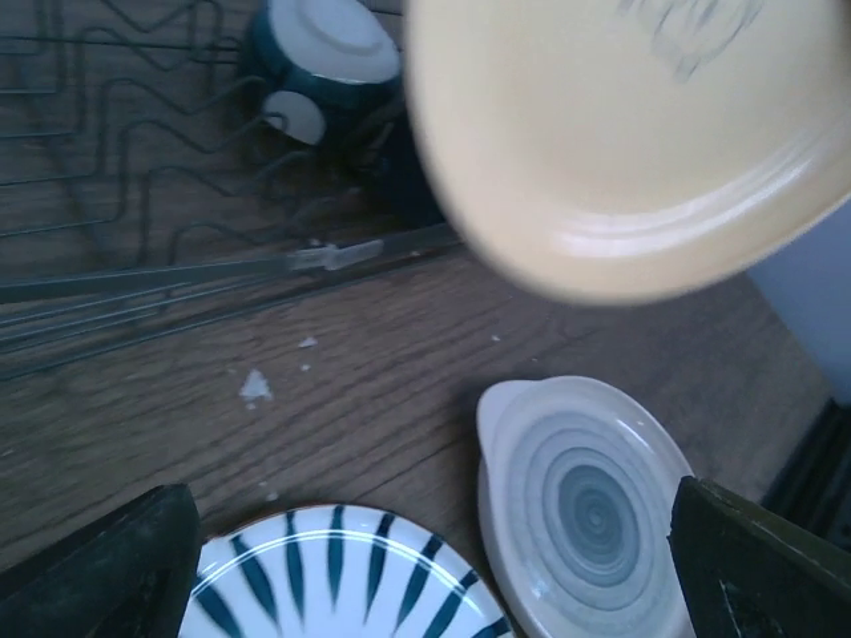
**Question:** Where does the rack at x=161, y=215 sit, left or right, with respect to the gripper?
A. right B. left
**Answer:** B. left

**Question:** How far must the fingertips go to be at the small bowl at x=326, y=60?
A. 317 mm B. 184 mm
**Answer:** A. 317 mm

**Question:** What is the forward (approach-axis) distance from the jaw tips to the rack?
A. 229 mm B. 80 mm C. 135 mm
**Answer:** A. 229 mm

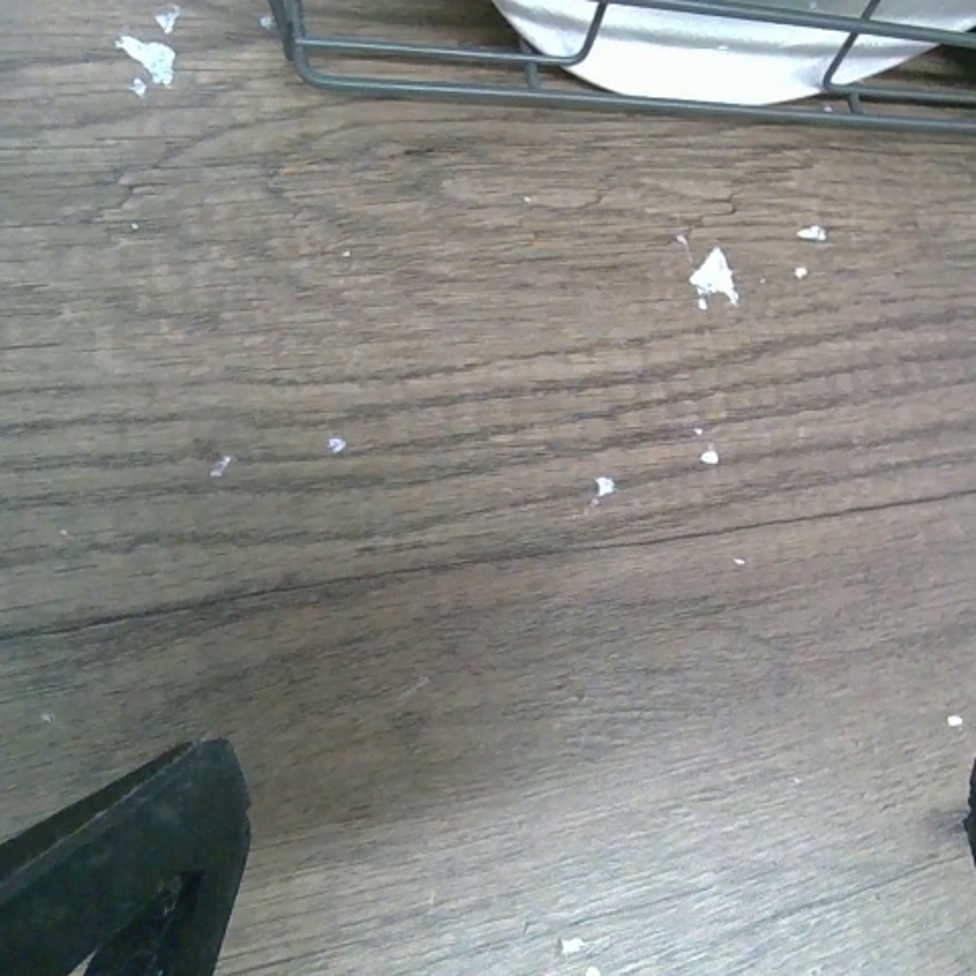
**Question:** Where does the pale plate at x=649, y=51 sit, left or right, with respect to the gripper?
A. right B. left
**Answer:** A. right

**Question:** What is the forward (approach-axis) distance from the jaw tips to the pale plate?
A. 203 mm B. 70 mm C. 119 mm D. 345 mm
**Answer:** A. 203 mm

